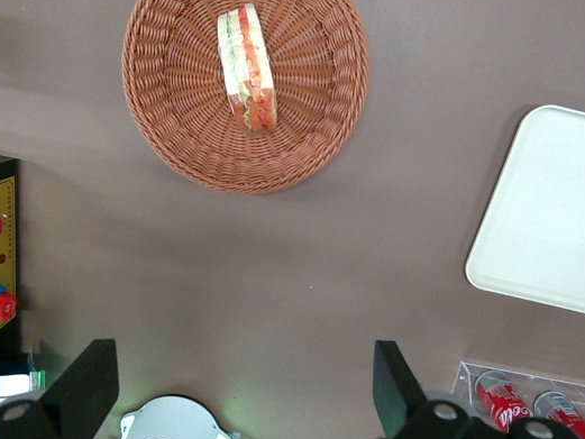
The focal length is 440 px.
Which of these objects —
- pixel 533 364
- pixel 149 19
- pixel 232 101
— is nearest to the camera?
pixel 232 101

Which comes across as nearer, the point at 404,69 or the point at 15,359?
the point at 404,69

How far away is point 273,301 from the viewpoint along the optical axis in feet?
2.171

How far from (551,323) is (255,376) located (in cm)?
45.8

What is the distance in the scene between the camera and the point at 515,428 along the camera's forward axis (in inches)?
3.93

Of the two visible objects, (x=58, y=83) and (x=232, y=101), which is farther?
(x=58, y=83)

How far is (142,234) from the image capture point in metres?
0.635

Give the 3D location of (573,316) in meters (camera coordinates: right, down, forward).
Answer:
(0.413, 0.142, 0.652)

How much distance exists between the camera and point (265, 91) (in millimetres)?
446

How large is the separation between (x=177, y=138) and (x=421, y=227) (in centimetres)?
35.5

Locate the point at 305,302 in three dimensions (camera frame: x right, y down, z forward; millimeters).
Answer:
(20, 125, 660)

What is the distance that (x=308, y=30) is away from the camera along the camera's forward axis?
530 mm

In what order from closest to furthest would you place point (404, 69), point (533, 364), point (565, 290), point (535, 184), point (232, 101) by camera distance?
1. point (232, 101)
2. point (404, 69)
3. point (535, 184)
4. point (565, 290)
5. point (533, 364)

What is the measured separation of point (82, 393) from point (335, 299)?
55.4cm

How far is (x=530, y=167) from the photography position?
584mm

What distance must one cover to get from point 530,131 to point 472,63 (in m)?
0.120

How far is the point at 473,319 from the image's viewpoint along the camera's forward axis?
0.660 m

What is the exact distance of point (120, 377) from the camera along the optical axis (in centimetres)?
71.7

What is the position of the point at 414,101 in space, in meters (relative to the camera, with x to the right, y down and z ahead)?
(0.158, -0.153, 0.563)

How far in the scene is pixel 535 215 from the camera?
0.605m

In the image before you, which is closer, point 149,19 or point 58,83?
point 149,19

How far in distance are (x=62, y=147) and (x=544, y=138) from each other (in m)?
0.652

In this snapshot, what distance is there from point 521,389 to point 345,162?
456 mm
